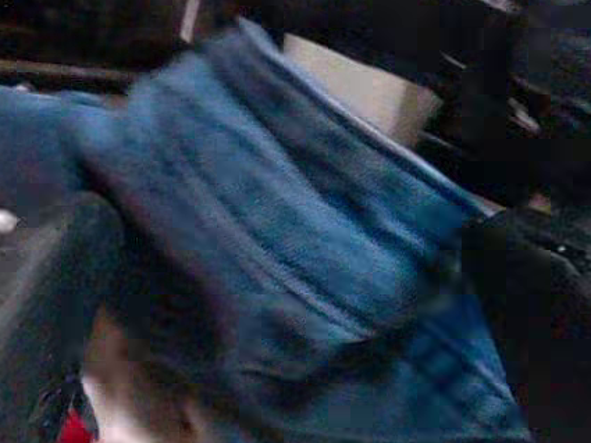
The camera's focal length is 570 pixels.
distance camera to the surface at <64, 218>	8.3 cm
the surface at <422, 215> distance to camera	11.3 cm
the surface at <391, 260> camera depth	11.4 cm
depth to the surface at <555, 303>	7.9 cm
